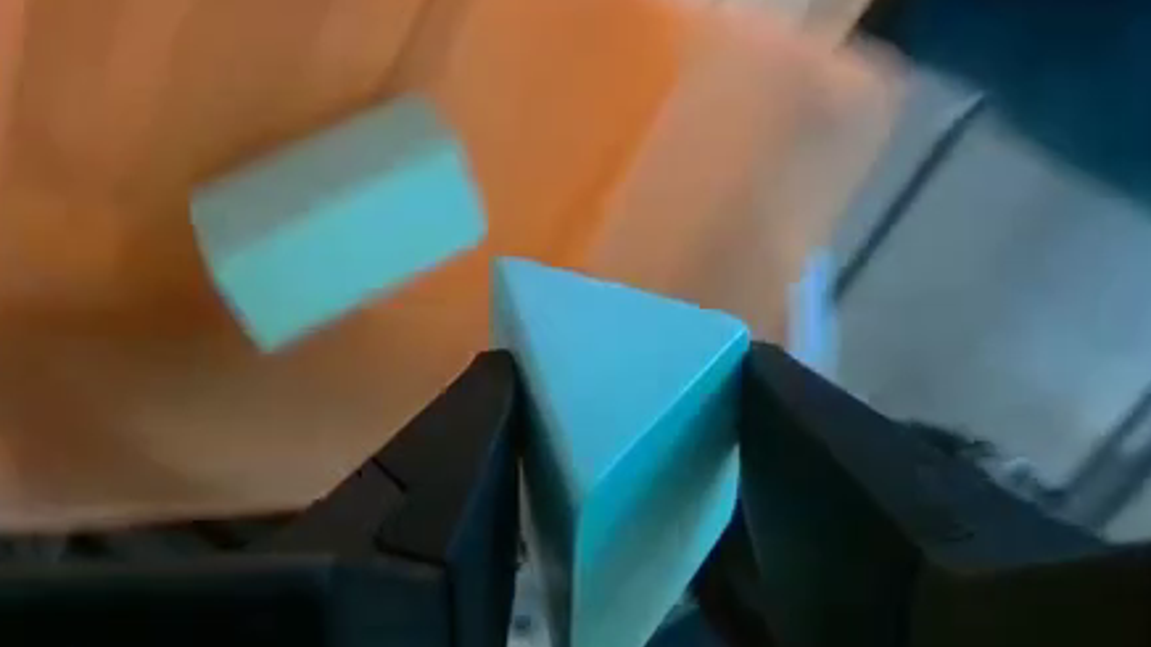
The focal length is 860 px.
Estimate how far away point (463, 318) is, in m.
0.269
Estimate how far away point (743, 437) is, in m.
0.098
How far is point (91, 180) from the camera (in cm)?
19.8
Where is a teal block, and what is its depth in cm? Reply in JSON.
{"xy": [352, 209], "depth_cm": 19.6}
